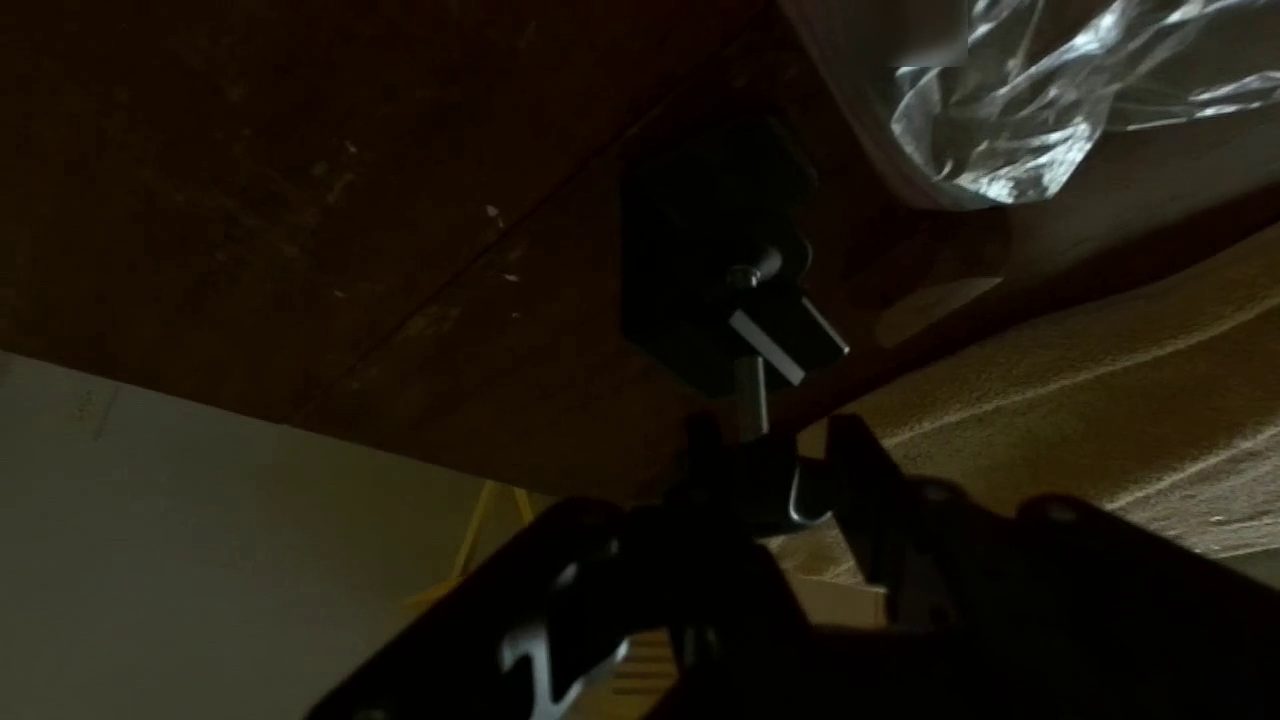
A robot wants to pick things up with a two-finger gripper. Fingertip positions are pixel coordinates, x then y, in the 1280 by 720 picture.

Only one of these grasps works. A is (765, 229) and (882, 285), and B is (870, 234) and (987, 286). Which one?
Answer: B

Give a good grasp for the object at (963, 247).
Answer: [[855, 267], [1015, 257]]

